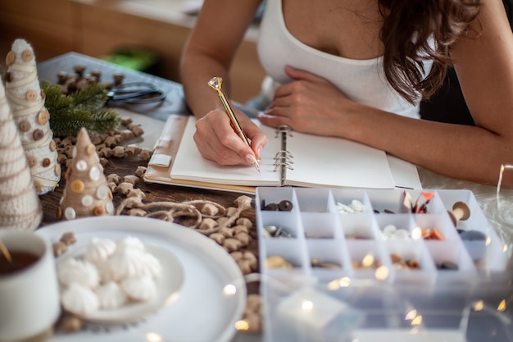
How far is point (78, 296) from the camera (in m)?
0.554
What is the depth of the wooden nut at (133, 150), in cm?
95.0
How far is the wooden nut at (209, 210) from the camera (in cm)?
78.8
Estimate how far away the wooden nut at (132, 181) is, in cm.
85.9
